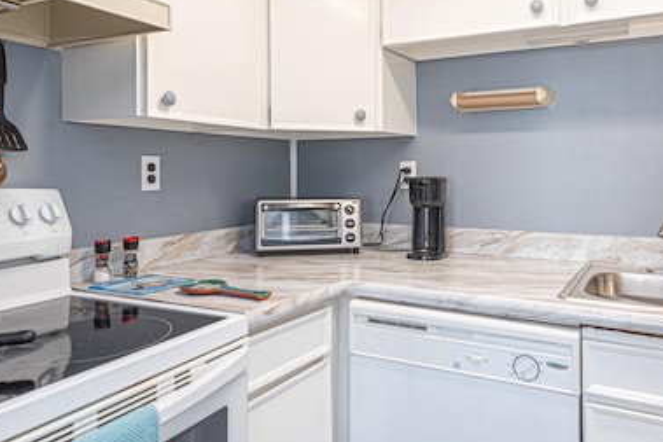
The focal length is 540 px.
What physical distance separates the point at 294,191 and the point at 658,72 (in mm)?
1564

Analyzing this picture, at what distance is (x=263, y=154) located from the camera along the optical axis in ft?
7.79

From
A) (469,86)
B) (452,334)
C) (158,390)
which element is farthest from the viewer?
(469,86)

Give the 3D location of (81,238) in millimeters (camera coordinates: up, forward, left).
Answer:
(-46, 1676, 731)

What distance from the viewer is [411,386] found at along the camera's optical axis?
1.54m

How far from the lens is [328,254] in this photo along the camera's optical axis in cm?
215

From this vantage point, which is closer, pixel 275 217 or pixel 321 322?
pixel 321 322

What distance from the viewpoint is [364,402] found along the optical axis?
5.33 feet

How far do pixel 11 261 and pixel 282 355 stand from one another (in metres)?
0.68

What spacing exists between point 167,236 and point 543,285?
1.26 m

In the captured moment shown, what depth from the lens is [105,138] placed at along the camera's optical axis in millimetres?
1737

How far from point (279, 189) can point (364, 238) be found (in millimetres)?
455

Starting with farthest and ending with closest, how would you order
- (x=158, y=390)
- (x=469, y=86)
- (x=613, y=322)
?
(x=469, y=86) > (x=613, y=322) > (x=158, y=390)

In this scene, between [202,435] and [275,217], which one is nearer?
[202,435]

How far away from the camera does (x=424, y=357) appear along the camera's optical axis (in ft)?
4.94

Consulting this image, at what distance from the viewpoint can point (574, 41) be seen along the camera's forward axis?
5.84 ft

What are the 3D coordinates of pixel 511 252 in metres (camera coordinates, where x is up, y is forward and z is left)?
(-0.12, 2.02, -0.69)

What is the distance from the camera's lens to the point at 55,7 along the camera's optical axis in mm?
1446

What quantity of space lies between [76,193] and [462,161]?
1.37 metres

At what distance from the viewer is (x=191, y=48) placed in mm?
1566

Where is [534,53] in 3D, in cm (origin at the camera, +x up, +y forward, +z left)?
(63, 193, -77)

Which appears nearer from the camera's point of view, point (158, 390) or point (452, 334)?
point (158, 390)

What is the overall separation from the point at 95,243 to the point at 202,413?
2.40 ft
